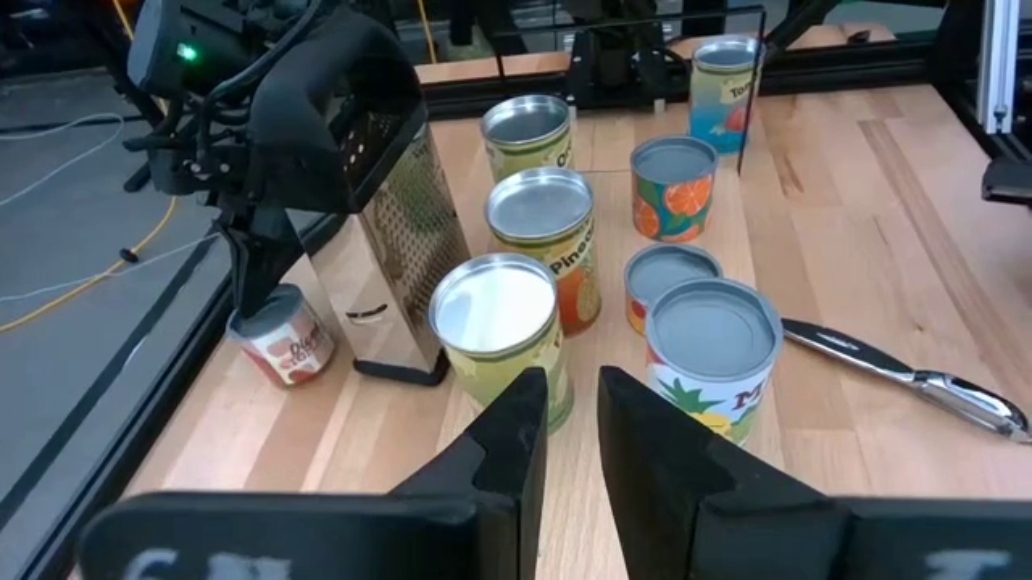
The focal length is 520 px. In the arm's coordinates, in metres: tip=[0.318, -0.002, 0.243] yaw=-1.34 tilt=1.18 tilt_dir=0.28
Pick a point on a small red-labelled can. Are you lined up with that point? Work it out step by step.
Small red-labelled can: at (286, 337)
Spot straight below the gripper: below the image
Offset right in the image ≈ -0.217 m
Offset up in the image ≈ 0.206 m
Image right, in the arm's axes = (cos(yaw), sin(yaw)) = (cos(-1.34), sin(-1.34)) = (0.229, -0.973)
Image up, in the arm's axes = (-sin(yaw), cos(yaw)) = (0.973, 0.229)
Move = offset right × image right + offset up × image up = -0.217 × (0.229, -0.973) + 0.206 × (0.973, 0.229) = (0.151, 0.258) m
Goal = tip + move = (0.318, -0.002) + (0.151, 0.258) = (0.469, 0.256) m
Length of the move = √(0.151² + 0.258²) = 0.299 m
Lined up (within 0.02 m)? 0.299 ≥ 0.02, so no
